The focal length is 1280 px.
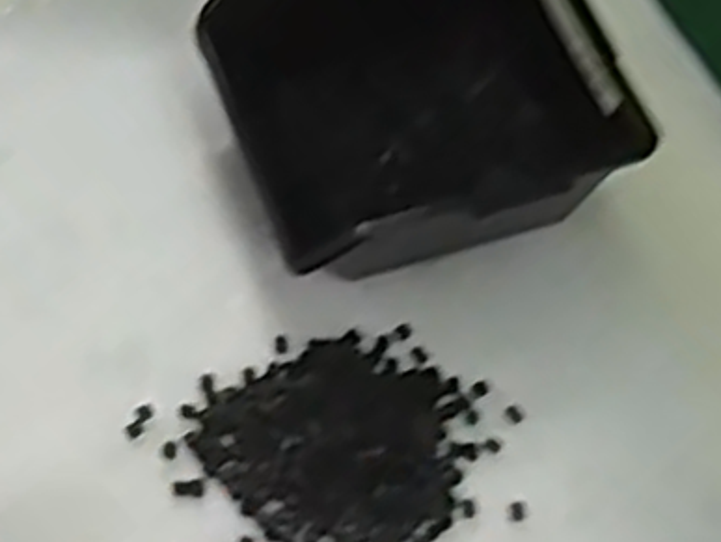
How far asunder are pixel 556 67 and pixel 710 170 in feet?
0.262

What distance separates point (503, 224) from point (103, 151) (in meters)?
0.157

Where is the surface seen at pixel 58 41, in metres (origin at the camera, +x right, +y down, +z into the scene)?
(-0.121, -0.092, 0.514)

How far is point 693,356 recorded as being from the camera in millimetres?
487

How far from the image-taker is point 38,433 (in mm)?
443

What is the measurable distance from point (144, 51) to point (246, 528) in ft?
0.661

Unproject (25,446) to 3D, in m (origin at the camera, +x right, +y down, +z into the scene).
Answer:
(-0.118, 0.061, 0.440)

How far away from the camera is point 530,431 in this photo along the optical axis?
0.464m

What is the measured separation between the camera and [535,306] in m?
0.488

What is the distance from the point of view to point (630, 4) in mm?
566

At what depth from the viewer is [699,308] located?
497 mm

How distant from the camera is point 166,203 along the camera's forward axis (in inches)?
19.41

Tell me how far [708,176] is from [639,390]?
99 mm

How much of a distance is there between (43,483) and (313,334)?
111 mm

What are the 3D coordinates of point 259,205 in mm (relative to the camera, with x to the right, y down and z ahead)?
(-39, -25, 494)

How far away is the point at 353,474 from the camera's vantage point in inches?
17.26

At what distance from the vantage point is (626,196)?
514mm

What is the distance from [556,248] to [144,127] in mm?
166
